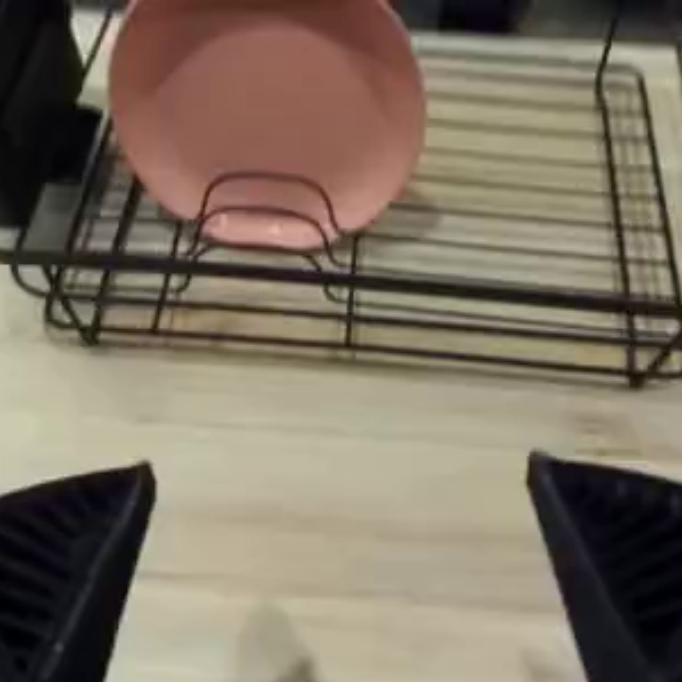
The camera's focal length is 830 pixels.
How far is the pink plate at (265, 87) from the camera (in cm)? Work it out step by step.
Physical size ≈ 17.6 cm
Edges: (115, 124), (423, 124)
Size in pixels = 423 - 115 = 308 px
Distance from the camera = focal length × physical size / size in pixels = 830 × 17.6 / 308 = 47.4 cm
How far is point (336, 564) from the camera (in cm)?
41.9
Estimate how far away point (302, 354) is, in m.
0.484
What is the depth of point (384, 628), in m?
0.404
